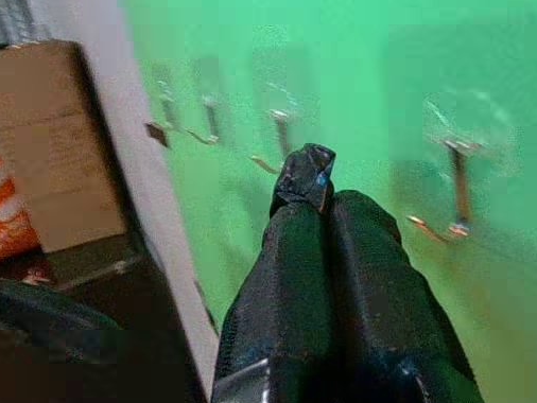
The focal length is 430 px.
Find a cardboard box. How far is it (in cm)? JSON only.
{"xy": [61, 176], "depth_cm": 83.8}
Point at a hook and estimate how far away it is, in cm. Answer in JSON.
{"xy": [460, 229], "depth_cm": 11.7}
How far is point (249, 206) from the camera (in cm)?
26.2
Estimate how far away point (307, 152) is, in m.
0.11
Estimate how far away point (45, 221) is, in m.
0.85
